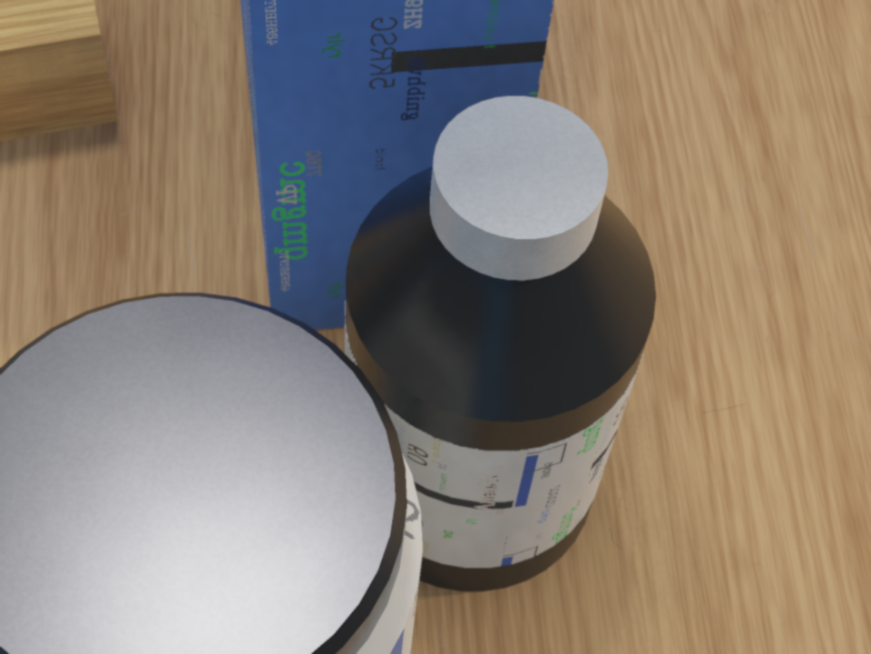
Seen from the camera, which is farther off, point (796, 229) or the bottle at pixel (502, 335)? -> Point (796, 229)
I want the depth gap: how far behind point (482, 158) is point (615, 446)? (in cm) -> Around 11.3 cm
Report the depth value at point (418, 209). (in cm) -> Around 29.2 cm
what is distance between the bottle at pixel (502, 335) and point (482, 158)
(in cm) -> Around 3.2 cm
what is distance of point (270, 218) to the camera
(in cm) -> Around 35.4 cm
From this vantage point, how far off is point (218, 242)? (in cm) -> Around 41.1 cm
